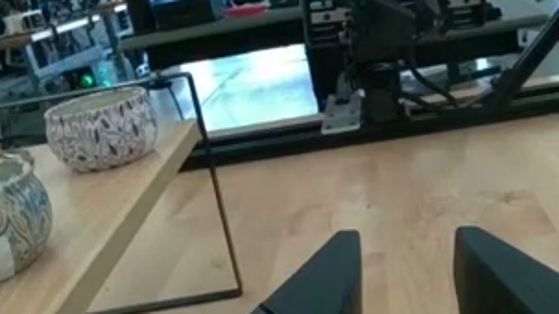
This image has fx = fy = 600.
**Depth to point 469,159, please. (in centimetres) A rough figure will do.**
The depth is 63 cm.

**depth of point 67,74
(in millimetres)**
5297 mm or so.

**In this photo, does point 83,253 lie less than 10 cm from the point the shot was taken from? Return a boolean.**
false

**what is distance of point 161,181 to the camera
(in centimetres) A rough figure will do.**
About 34 cm from the camera.

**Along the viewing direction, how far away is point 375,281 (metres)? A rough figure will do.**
Estimated at 0.45 m.

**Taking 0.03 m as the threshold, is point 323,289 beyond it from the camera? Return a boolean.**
true

